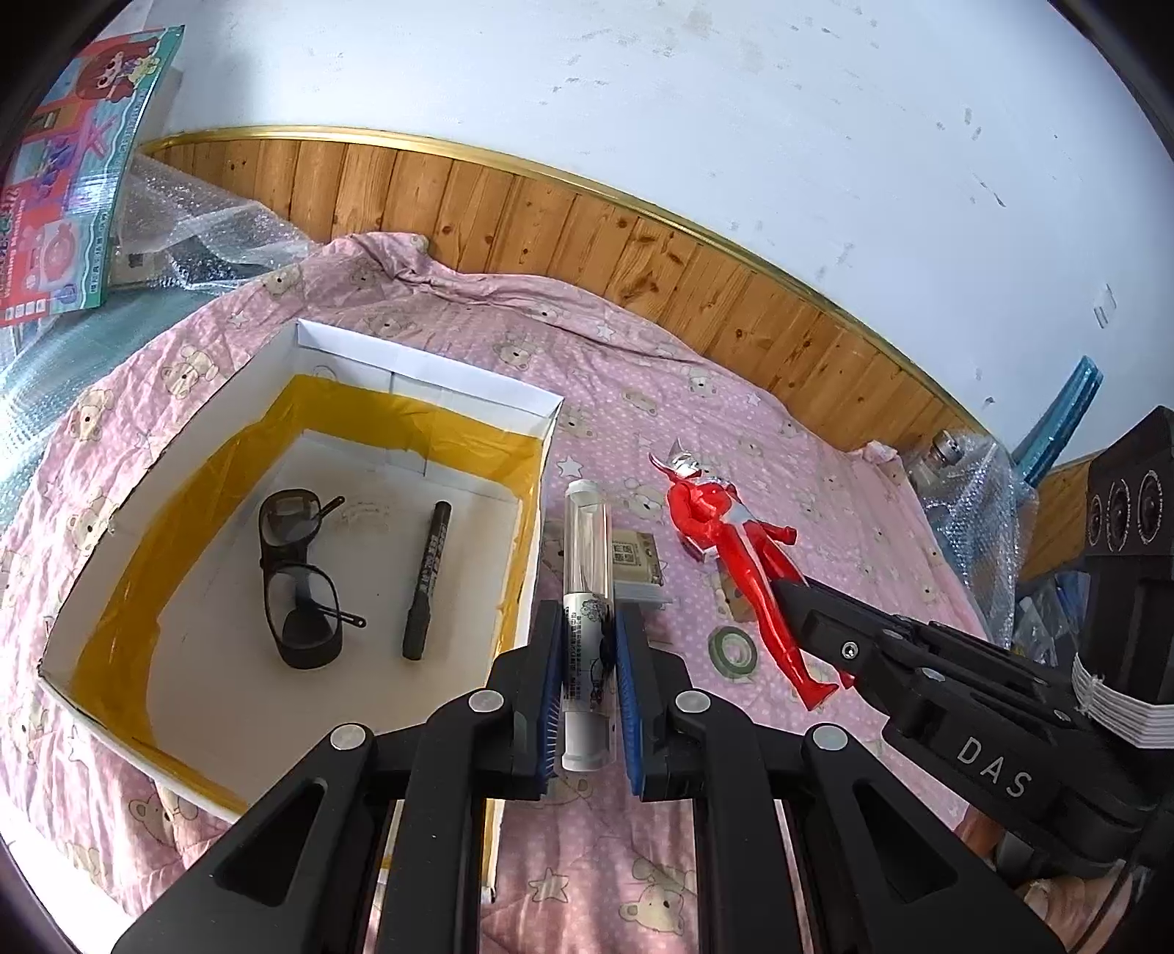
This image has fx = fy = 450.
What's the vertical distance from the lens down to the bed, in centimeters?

About 29.6 centimeters.

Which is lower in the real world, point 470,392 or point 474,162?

Point 470,392.

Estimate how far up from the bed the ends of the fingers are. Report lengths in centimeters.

About 18.4 centimeters.

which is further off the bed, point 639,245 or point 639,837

Point 639,245.

